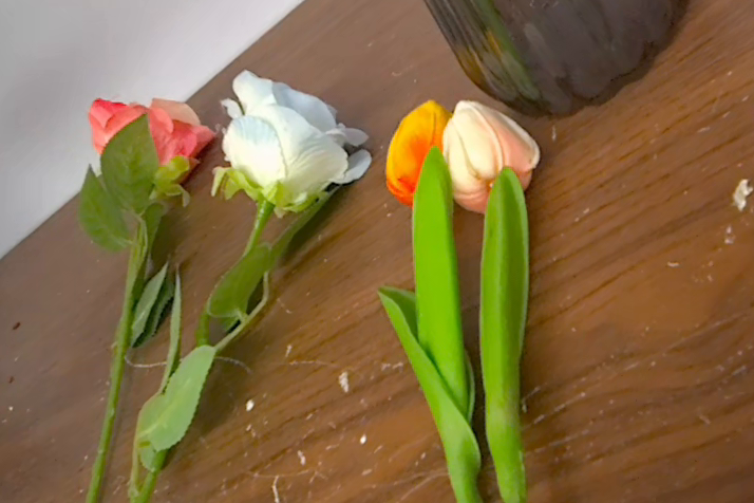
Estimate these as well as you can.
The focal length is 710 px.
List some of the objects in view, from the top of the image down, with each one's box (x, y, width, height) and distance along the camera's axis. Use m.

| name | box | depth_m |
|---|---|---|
| white rose | [220, 71, 151, 140] | 0.345 |
| pink tulip | [89, 99, 126, 69] | 0.496 |
| orange tulip | [385, 100, 65, 107] | 0.308 |
| pink tulip | [441, 100, 100, 112] | 0.270 |

